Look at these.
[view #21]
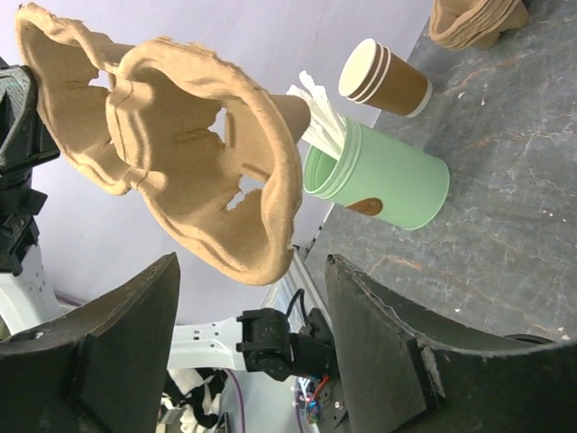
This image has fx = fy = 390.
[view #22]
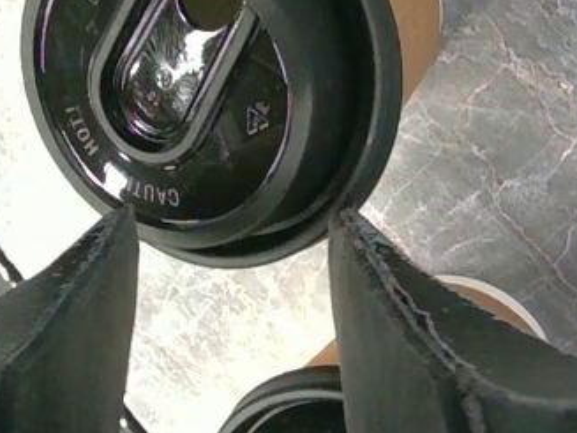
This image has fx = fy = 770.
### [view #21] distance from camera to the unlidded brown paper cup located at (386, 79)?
Its depth is about 0.560 meters.

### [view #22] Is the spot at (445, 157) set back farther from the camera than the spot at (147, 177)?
Yes

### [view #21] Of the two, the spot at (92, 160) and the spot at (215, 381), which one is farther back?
The spot at (215, 381) lies farther out.

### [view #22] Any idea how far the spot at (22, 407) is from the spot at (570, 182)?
I get 0.196 meters.

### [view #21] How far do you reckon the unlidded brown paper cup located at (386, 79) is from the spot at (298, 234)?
Around 0.411 meters.

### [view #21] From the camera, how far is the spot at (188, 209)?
0.202 meters.

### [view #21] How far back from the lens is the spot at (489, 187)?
Maybe 0.452 meters.

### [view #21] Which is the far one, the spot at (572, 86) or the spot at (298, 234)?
My answer is the spot at (298, 234).

